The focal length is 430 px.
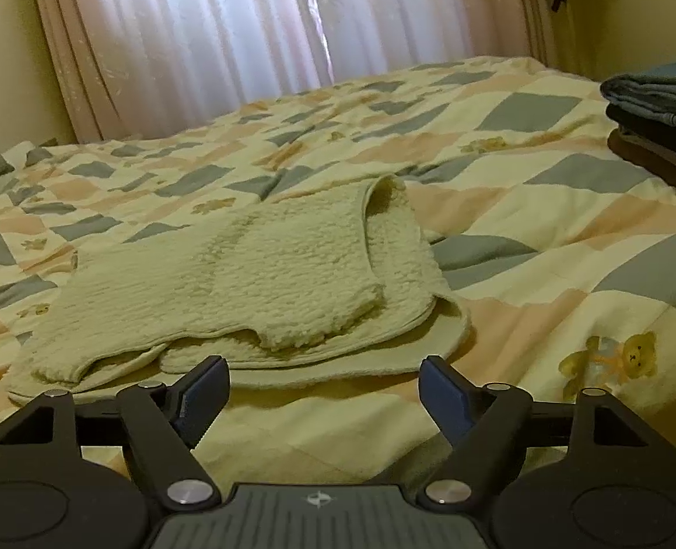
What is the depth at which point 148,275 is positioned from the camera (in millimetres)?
455

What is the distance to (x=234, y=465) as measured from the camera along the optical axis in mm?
279

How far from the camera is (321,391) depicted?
0.31 meters

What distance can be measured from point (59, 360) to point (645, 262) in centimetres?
55.3

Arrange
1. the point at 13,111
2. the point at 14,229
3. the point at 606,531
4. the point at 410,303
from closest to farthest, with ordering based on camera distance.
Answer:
the point at 606,531 → the point at 410,303 → the point at 14,229 → the point at 13,111

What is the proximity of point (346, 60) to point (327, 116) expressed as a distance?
3.599ft

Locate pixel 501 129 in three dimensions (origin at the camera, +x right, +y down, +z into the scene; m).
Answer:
(0.294, -0.259, 0.714)

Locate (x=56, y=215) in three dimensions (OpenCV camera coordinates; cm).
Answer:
(-72.0, -14.9, 94.7)

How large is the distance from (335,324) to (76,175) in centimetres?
121.8

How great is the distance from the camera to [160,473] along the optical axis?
61 millimetres

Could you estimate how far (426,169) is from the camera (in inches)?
26.98

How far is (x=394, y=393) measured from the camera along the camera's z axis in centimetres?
28.9

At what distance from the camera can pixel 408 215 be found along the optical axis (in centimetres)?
46.0

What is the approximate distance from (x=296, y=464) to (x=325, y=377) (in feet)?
0.21

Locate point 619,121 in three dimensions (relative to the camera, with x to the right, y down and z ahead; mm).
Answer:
(422, -225, 523)

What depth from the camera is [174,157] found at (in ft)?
3.92

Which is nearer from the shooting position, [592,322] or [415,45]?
[592,322]

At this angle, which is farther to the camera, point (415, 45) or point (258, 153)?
point (415, 45)

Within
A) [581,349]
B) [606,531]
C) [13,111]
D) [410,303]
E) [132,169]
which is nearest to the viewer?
[606,531]

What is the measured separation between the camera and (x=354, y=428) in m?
0.28

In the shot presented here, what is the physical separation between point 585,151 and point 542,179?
15.3cm

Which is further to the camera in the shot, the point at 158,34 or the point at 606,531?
the point at 158,34

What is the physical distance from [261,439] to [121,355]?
0.17 m
